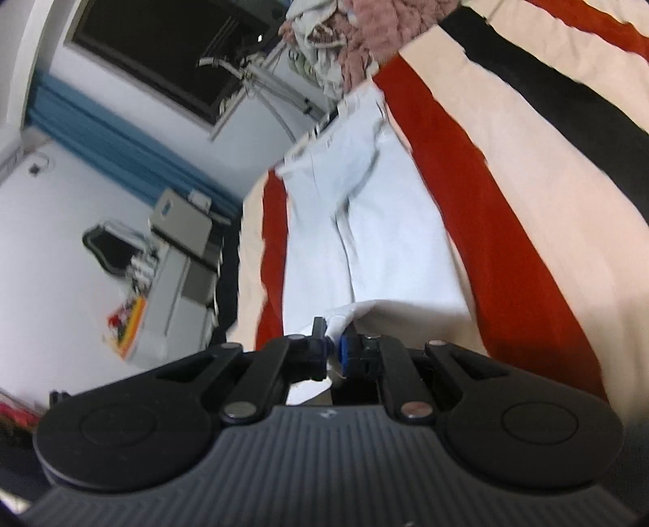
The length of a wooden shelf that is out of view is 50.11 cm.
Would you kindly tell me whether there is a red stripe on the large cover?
Yes, the large cover has red stripes.
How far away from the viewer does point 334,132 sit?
Its depth is about 0.64 metres.
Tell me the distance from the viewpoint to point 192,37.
Roughly 1.38 metres from the viewpoint.
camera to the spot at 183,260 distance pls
1.53 metres from the camera.
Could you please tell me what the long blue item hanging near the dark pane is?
It appears to be a curtain.
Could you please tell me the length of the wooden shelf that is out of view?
The wooden shelf is 50.11 cm long.
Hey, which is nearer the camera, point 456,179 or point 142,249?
The nearer one is point 456,179.
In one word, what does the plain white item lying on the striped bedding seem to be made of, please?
Fabric
